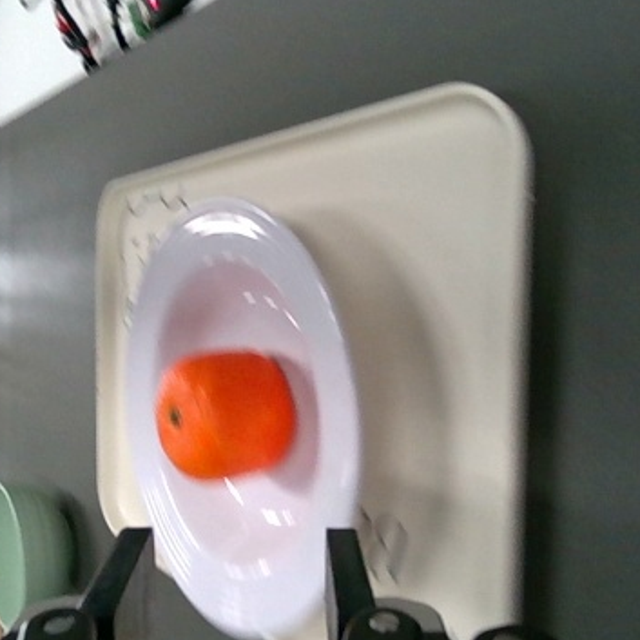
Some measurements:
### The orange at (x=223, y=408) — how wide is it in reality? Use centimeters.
6.8 centimeters.

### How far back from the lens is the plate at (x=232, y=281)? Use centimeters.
38.4 centimeters.

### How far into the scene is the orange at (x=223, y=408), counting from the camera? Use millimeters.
333 millimeters.

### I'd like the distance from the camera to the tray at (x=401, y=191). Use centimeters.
30.3 centimeters.

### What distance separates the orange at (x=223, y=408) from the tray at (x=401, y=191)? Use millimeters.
129 millimeters.

